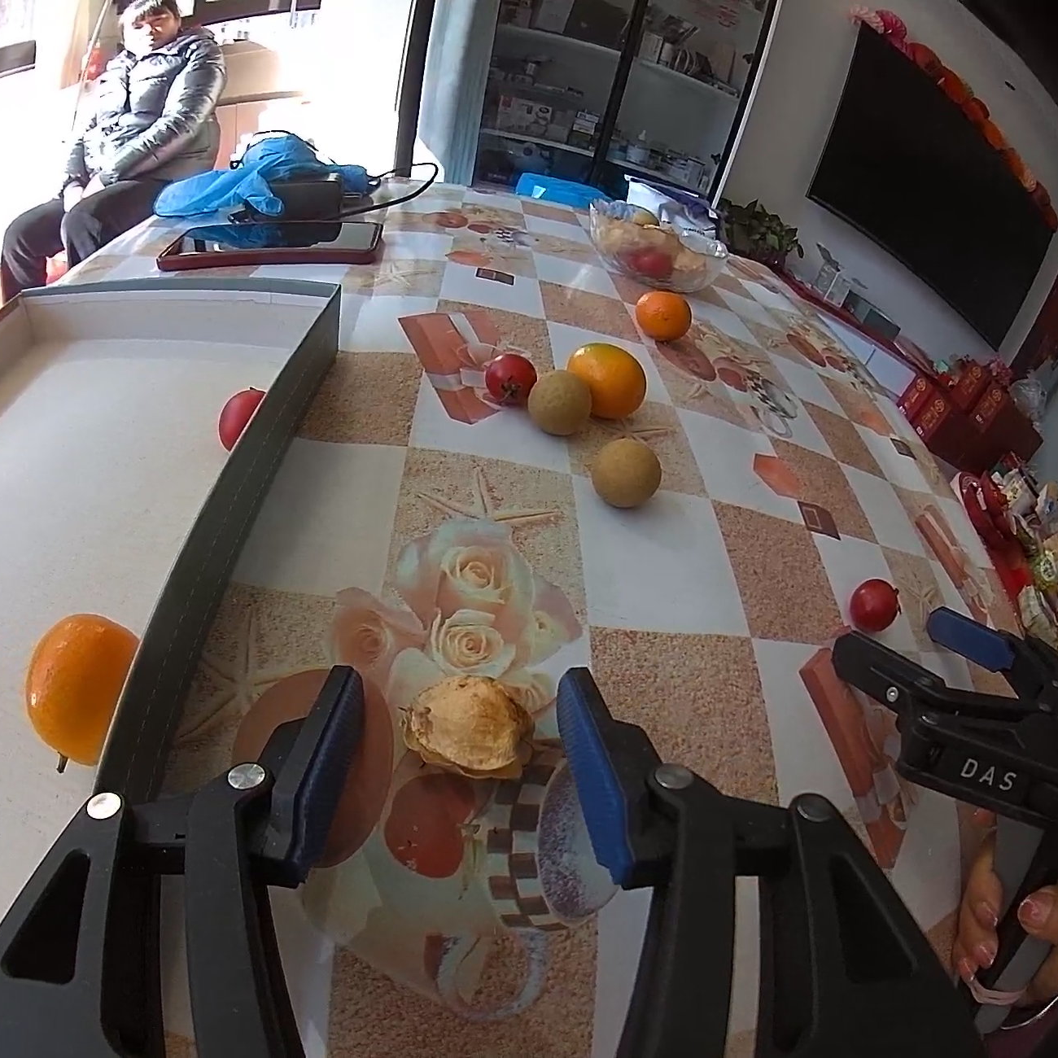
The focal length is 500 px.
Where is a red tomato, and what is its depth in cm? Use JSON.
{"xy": [509, 376], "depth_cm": 19.3}
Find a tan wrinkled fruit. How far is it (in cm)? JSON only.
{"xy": [464, 725], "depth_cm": 10.2}
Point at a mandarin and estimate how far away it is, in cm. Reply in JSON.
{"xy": [80, 662], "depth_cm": 8.4}
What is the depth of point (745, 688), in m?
0.142
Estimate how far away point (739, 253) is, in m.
1.581
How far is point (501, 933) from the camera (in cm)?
9.3
